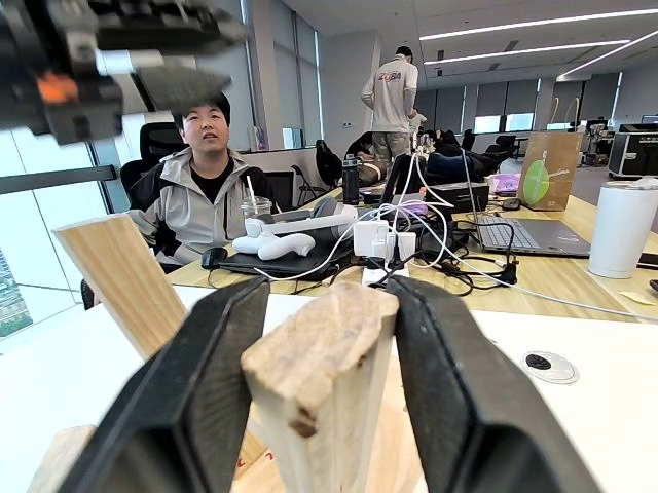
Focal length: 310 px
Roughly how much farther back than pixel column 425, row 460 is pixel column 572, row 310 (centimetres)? 42.7 cm
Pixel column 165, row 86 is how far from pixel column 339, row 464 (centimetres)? 18.5 cm
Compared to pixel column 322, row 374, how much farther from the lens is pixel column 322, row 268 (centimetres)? 59.3 cm
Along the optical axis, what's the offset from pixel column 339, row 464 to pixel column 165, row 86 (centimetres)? 7.7 cm
